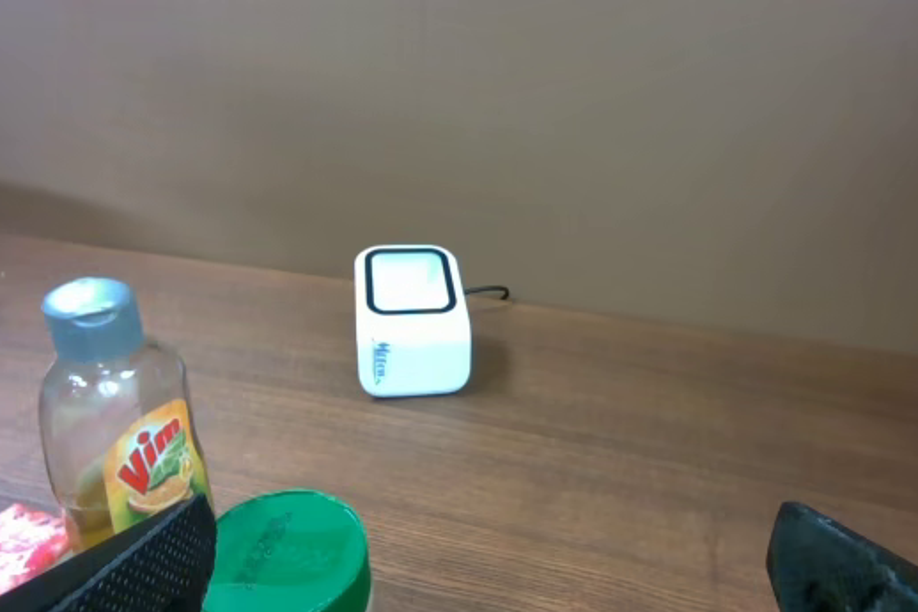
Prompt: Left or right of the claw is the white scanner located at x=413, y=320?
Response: Left.

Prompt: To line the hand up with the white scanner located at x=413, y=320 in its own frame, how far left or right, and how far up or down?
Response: 0.064 meters to the left and 0.117 meters down.

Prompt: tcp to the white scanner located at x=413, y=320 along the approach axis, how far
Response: 0.335 meters.

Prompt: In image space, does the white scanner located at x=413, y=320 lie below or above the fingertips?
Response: Above.

